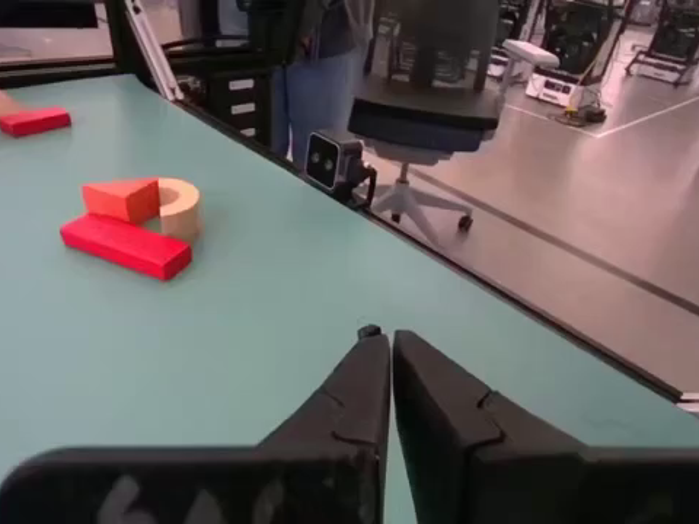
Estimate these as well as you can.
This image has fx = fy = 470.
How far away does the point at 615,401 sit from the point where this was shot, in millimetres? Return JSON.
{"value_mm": 284}
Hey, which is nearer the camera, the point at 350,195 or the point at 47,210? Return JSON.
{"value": "point at 47,210"}
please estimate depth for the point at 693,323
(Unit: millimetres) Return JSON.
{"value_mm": 1363}
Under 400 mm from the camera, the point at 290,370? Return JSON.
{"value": true}
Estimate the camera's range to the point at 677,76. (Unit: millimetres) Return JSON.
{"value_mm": 3583}
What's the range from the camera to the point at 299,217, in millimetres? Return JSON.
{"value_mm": 400}
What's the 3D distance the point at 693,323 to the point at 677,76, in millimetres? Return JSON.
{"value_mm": 3123}
